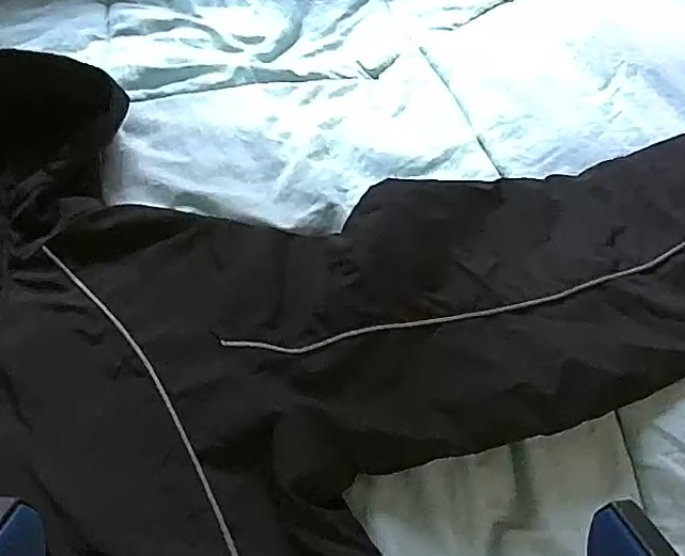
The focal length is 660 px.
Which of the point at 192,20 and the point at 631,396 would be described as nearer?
the point at 631,396

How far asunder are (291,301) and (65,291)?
188 millimetres

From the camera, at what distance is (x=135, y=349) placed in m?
0.461

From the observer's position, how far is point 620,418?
40.8cm

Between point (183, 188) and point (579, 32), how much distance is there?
16.16 inches

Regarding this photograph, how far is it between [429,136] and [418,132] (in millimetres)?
13

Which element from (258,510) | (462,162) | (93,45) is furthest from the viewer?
(93,45)

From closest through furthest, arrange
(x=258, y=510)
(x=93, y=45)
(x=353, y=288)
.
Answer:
(x=258, y=510) < (x=353, y=288) < (x=93, y=45)

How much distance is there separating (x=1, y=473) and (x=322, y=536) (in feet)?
0.723

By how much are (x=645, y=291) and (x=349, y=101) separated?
14.78 inches

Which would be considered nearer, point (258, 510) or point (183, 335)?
point (258, 510)

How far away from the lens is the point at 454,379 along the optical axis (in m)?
0.415

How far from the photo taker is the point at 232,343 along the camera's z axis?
465 millimetres

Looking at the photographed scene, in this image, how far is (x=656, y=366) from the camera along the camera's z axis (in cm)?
39.3

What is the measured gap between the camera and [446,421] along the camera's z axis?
40.2 cm

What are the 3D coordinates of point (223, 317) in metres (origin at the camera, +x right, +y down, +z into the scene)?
(-0.089, 0.029, 0.484)

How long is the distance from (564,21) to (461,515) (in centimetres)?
48.3

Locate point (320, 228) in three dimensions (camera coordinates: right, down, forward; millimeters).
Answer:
(-19, -42, 552)

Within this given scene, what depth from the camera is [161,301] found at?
1.629ft

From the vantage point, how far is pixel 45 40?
2.430ft

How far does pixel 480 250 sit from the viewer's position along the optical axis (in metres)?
0.475

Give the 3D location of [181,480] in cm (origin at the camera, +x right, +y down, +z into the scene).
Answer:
(-10.1, 12.7, 38.8)
